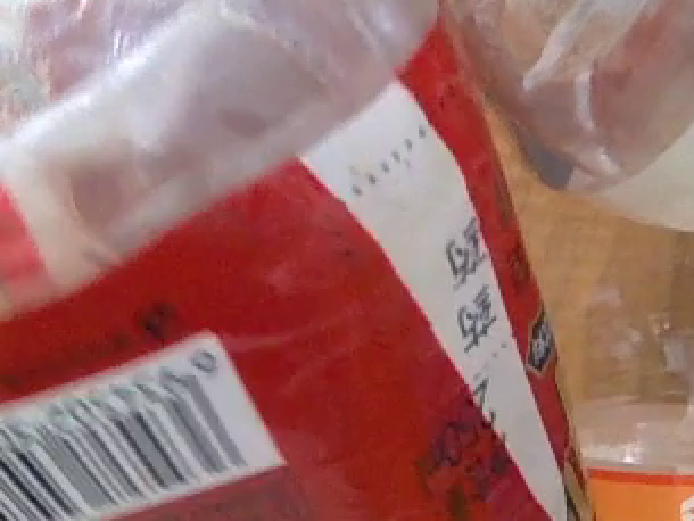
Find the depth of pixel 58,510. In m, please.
Approximately 0.063 m.
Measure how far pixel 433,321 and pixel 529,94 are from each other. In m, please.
Approximately 0.022 m.
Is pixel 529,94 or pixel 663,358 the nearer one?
Pixel 529,94.
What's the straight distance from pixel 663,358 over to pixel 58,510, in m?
Approximately 0.109 m.
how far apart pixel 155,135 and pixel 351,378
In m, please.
Approximately 0.021 m.
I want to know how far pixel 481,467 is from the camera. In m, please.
Approximately 0.071 m.
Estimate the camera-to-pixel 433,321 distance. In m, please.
Approximately 0.064 m.
